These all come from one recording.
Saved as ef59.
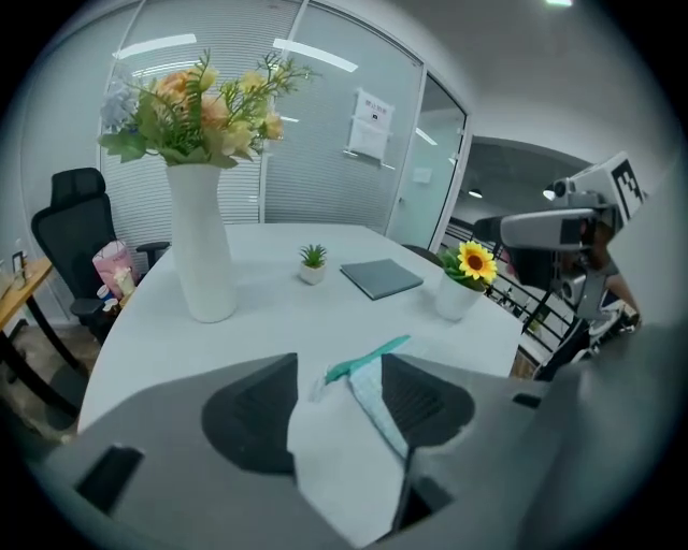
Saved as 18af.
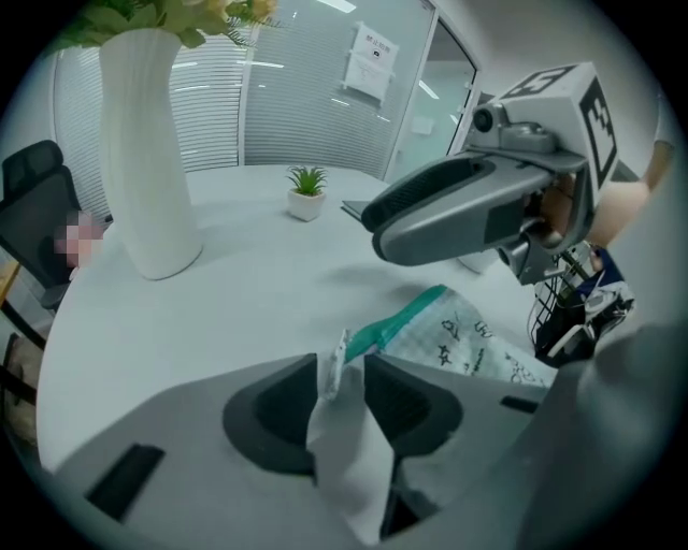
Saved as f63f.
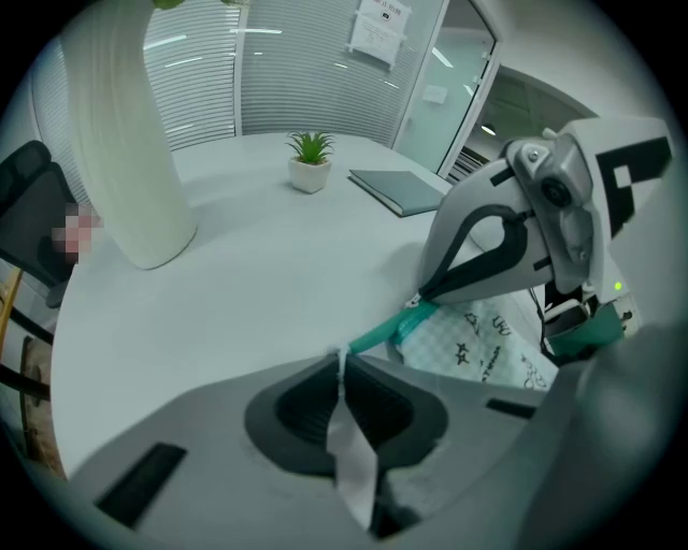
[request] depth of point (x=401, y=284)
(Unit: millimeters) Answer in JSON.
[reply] {"answer_mm": 158}
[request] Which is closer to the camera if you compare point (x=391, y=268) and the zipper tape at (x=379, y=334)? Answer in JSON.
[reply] {"answer": "zipper tape at (x=379, y=334)"}
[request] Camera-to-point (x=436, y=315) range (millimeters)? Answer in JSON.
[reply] {"answer_mm": 117}
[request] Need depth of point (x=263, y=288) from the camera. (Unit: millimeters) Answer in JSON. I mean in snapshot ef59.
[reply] {"answer_mm": 328}
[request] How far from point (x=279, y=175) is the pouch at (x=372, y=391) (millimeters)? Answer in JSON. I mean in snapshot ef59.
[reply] {"answer_mm": 1092}
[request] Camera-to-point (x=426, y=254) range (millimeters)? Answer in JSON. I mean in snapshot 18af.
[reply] {"answer_mm": 76}
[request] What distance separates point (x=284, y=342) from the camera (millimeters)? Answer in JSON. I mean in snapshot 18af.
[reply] {"answer_mm": 119}
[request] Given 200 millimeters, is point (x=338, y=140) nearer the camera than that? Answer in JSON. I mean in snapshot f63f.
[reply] {"answer": false}
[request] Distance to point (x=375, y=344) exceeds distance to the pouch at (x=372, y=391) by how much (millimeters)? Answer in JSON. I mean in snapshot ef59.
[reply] {"answer_mm": 84}
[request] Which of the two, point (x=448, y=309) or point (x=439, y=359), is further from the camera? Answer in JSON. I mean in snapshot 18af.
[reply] {"answer": "point (x=448, y=309)"}
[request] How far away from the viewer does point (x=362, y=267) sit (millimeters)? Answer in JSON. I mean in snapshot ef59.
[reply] {"answer_mm": 461}
